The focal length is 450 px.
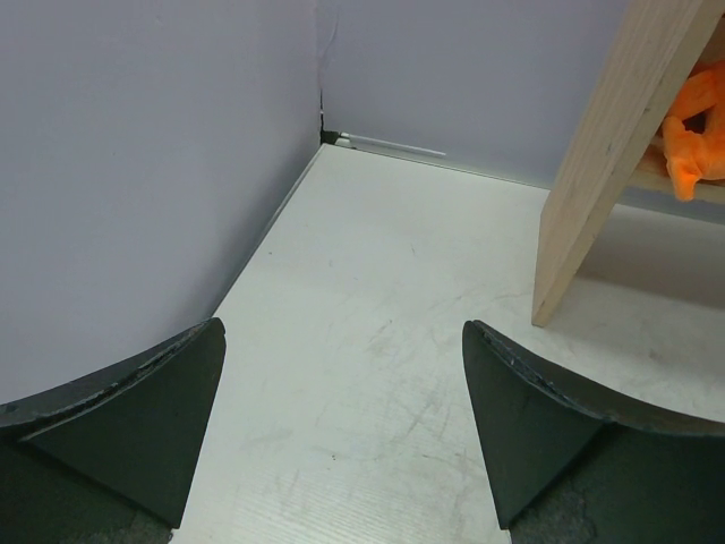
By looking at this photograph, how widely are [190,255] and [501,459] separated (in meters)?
0.441

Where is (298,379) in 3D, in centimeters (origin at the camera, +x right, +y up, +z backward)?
(-6.3, -10.5, -45.7)

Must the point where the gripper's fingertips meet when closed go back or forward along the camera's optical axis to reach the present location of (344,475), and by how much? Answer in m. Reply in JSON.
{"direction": "forward", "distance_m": 0.246}

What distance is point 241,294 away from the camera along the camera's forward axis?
0.530 metres

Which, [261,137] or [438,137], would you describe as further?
[438,137]

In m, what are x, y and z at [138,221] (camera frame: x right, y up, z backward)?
(-0.196, 0.049, -0.392)

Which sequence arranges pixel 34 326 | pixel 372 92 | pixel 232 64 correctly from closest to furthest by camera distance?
pixel 34 326, pixel 232 64, pixel 372 92

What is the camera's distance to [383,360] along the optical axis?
18.56 inches

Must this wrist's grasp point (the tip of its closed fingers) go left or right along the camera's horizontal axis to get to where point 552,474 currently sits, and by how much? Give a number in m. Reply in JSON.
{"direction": "right", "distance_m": 0.040}

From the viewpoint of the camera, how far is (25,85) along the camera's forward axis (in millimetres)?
267

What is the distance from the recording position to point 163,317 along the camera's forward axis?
1.530 ft

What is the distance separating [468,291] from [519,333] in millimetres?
76

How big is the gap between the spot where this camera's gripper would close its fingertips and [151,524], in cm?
7.6

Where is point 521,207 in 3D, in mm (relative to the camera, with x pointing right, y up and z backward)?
(229, 98, -631)

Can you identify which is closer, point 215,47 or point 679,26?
point 679,26

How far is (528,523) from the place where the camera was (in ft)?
0.302

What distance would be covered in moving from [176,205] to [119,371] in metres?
0.376

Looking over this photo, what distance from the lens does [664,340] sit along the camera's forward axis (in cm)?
48.9

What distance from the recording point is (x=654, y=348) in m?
0.482

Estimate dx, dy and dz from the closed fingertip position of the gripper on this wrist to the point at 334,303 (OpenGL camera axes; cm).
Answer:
(-2.5, -1.3, -37.2)

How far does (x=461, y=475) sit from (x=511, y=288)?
9.21 inches

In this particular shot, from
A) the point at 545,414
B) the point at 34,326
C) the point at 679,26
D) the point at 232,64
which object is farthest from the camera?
the point at 232,64

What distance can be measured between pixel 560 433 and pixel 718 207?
0.705m

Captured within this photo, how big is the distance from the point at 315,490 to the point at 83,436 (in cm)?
35.2

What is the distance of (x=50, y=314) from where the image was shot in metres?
0.328

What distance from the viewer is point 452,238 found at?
59.1 centimetres

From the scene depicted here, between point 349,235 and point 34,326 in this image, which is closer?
point 34,326
